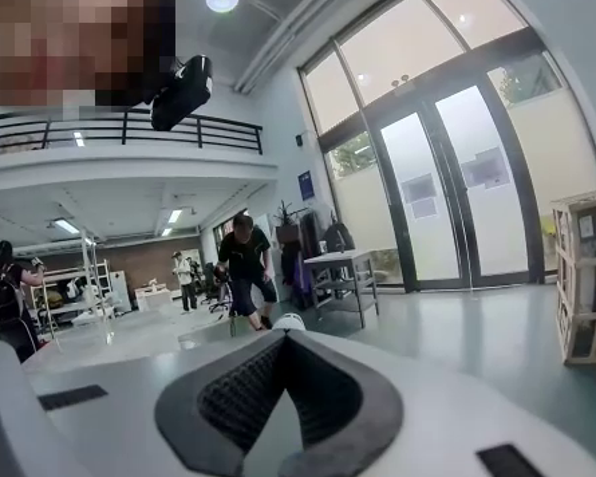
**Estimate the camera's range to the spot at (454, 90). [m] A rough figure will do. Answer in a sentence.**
The z-distance from the camera to the spot at (454, 90) is 1.7m.

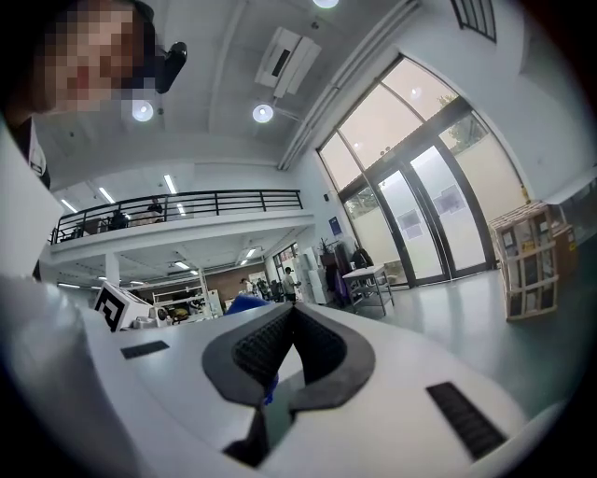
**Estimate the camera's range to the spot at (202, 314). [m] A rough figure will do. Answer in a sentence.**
The z-distance from the camera to the spot at (202, 314) is 2.4m.

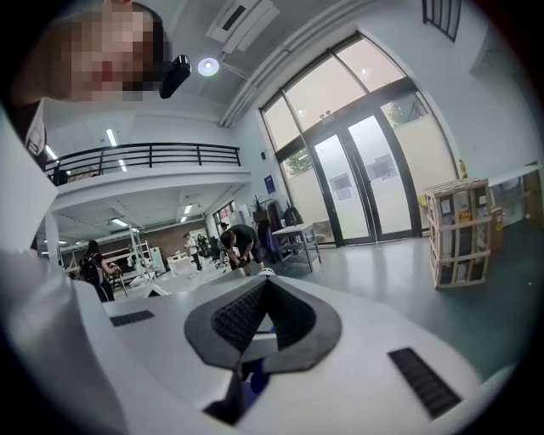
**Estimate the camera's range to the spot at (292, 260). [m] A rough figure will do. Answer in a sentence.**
The z-distance from the camera to the spot at (292, 260) is 2.2m.

